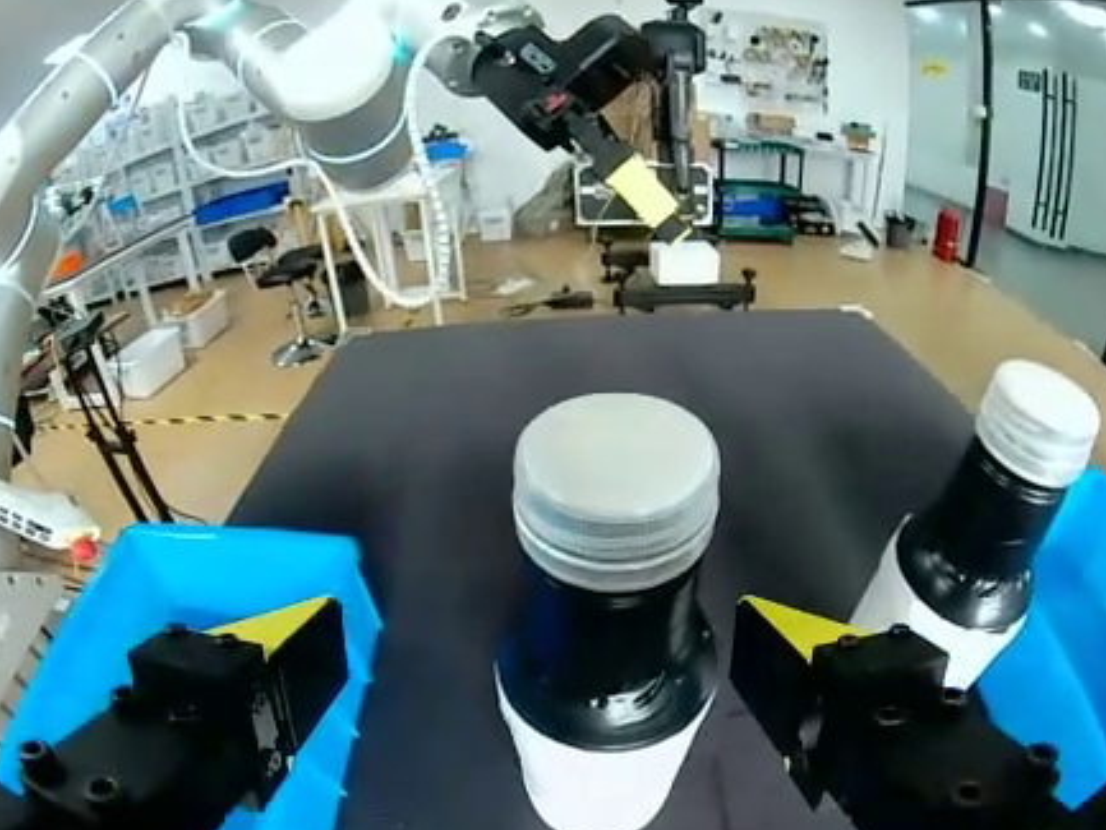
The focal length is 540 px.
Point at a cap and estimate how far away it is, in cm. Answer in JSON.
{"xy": [619, 466], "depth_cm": 9.7}
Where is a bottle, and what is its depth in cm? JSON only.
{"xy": [954, 581], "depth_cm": 13.1}
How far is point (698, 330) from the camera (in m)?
0.60
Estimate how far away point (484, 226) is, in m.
3.88
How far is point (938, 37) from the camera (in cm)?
279.9
